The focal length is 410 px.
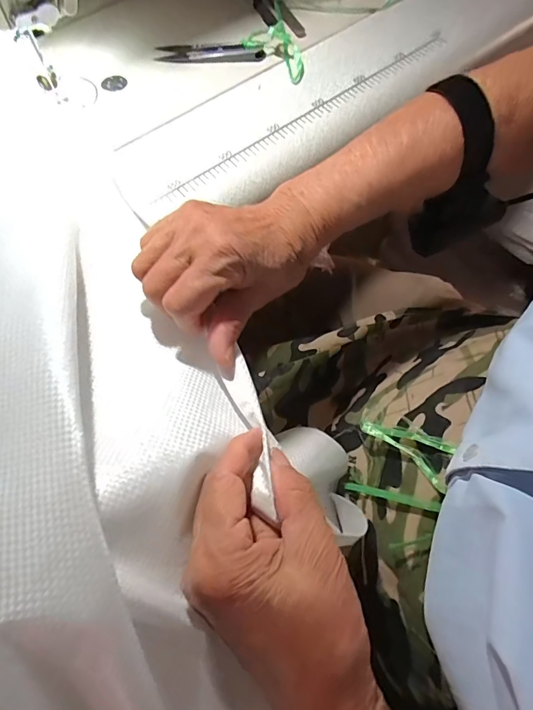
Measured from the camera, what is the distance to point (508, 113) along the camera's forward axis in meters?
0.26

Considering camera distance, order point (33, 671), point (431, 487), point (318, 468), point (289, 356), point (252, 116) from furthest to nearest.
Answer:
point (289, 356) → point (252, 116) → point (318, 468) → point (431, 487) → point (33, 671)

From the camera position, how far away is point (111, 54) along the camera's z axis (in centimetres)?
37.8

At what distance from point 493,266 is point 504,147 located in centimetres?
68.0

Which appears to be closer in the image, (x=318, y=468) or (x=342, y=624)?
(x=342, y=624)

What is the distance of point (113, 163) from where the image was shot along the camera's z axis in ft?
1.05

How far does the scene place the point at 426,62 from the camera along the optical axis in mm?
375

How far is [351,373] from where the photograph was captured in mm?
423

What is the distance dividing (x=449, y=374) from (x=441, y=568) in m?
0.16

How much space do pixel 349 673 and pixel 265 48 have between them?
0.46m

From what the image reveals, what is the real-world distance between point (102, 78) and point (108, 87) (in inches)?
0.49

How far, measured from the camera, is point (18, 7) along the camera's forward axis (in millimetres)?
287

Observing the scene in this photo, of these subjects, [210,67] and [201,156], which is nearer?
[201,156]

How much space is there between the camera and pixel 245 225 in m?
0.25

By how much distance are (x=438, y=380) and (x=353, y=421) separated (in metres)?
0.07

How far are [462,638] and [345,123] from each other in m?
0.36

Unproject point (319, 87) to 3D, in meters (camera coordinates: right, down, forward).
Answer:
(0.046, -0.235, 0.363)

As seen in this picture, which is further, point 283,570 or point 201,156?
point 201,156

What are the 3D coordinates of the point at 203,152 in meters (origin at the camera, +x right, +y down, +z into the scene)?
(-0.050, -0.163, 0.332)

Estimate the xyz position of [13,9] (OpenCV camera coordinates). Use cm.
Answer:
(-17.5, -23.9, 28.7)

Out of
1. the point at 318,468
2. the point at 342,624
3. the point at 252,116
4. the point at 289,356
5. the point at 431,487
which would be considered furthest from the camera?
the point at 289,356

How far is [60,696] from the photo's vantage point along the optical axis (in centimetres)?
14.5

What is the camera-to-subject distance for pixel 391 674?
29.0 cm
